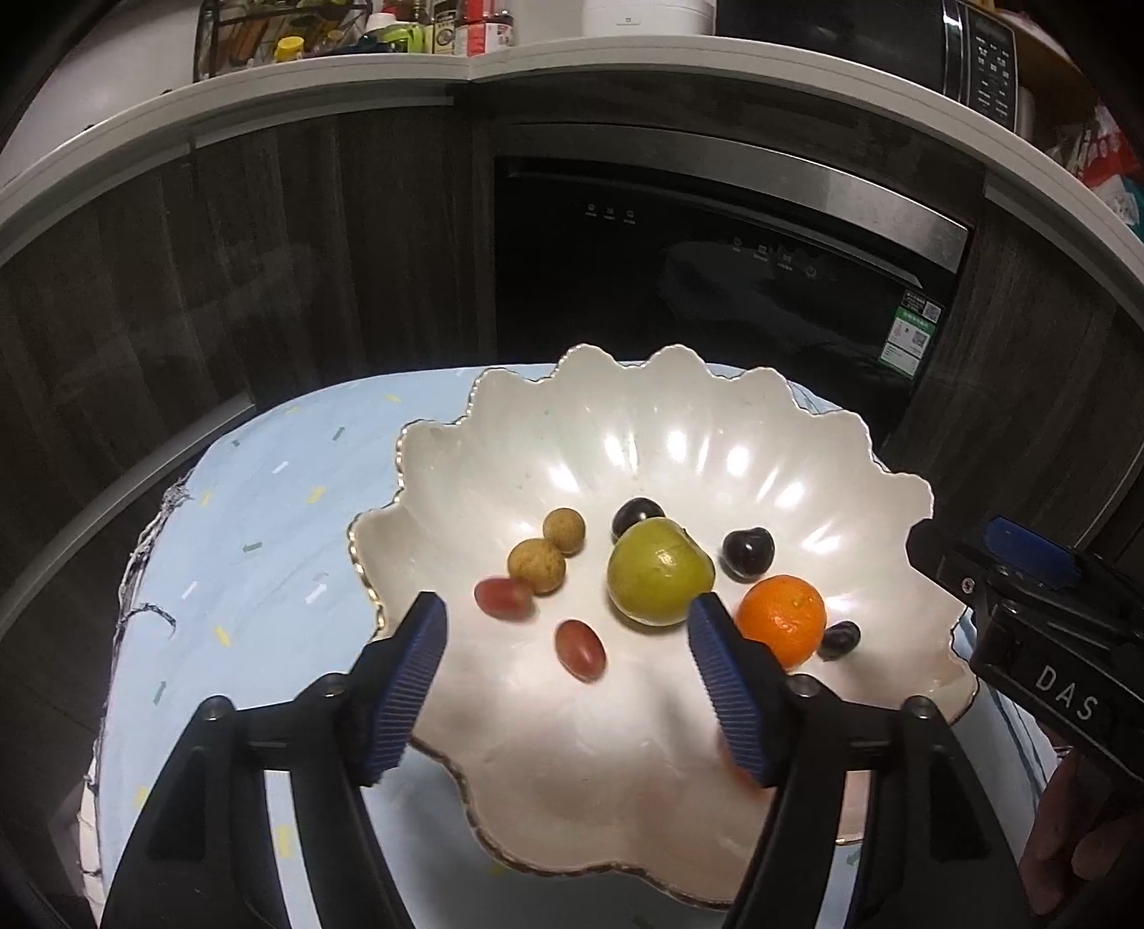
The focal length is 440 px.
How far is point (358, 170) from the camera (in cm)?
39.0
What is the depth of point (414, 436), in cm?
19.7
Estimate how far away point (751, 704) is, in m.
0.071
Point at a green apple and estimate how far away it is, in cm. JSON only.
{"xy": [660, 583], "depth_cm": 17.5}
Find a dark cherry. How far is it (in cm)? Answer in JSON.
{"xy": [746, 552], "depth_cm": 20.8}
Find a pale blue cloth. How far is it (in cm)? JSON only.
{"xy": [272, 501], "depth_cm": 24.6}
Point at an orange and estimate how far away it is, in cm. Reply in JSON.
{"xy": [781, 617], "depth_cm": 16.6}
